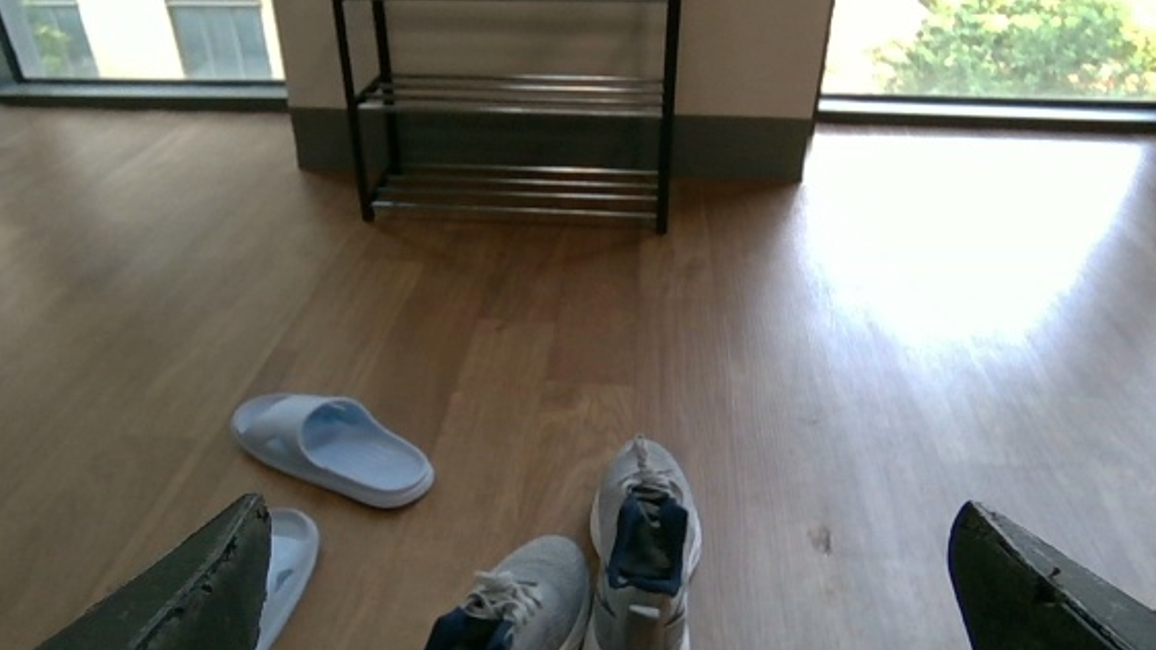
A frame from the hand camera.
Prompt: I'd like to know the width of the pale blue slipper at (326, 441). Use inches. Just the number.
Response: 4

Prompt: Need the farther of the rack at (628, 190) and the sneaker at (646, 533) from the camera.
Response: rack

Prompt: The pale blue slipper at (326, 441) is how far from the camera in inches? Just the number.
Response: 33

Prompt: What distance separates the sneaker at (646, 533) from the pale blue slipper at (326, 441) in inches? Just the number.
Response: 14

